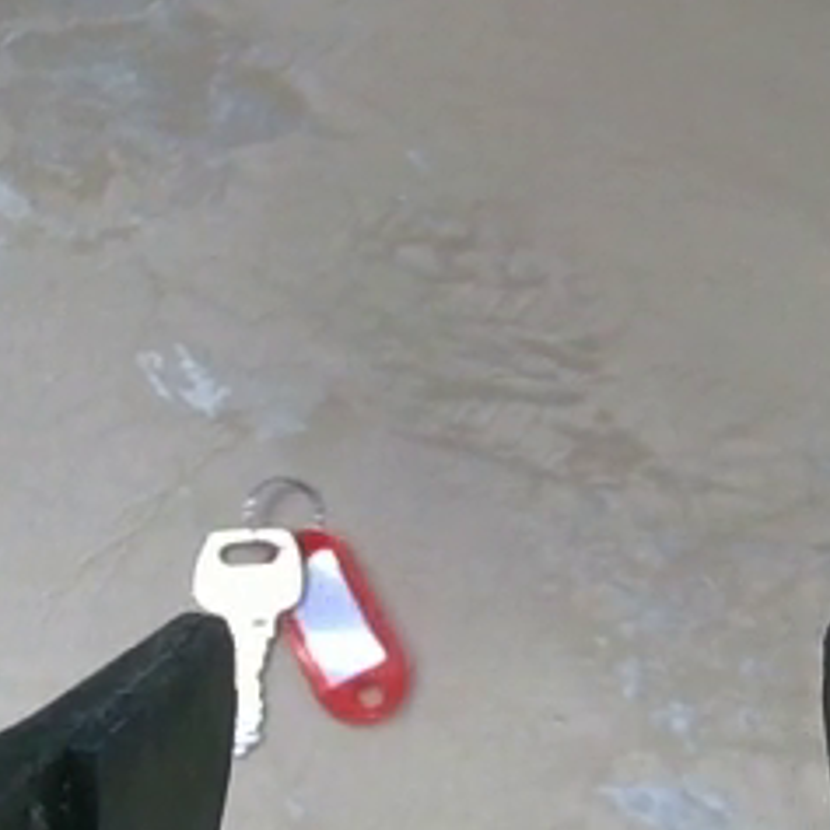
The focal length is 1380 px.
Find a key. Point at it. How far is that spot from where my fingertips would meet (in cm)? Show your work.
Where the fingertips would meet: pixel (527, 644), depth ≈ 15.0 cm
Key: pixel (246, 569), depth ≈ 33.0 cm
Ahead = object depth − fingertip depth = 33.0 − 15.0 = 18.0 cm
Right of the fingertips ≈ -6.9 cm
Down from the fingertips ≈ 0.1 cm
Straight-line distance = √(ahead² + right² + down²) = √(18.0² + (-6.9)² + 0.1²) = 19.3 cm
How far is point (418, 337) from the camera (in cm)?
34.9
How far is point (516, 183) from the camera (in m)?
0.362
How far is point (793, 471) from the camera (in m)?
0.344
